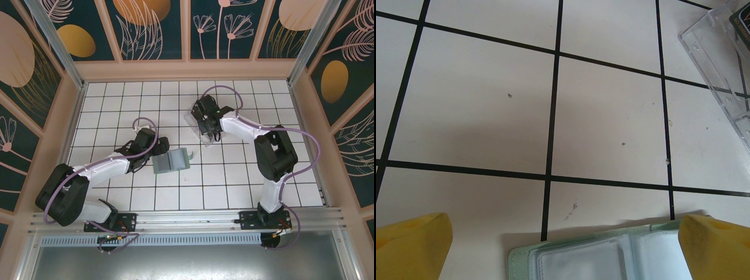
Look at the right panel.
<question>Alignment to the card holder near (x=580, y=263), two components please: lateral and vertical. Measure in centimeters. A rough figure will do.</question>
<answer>1 centimetre to the right and 7 centimetres down.</answer>
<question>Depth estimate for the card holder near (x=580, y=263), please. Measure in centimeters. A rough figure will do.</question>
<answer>15 centimetres.</answer>
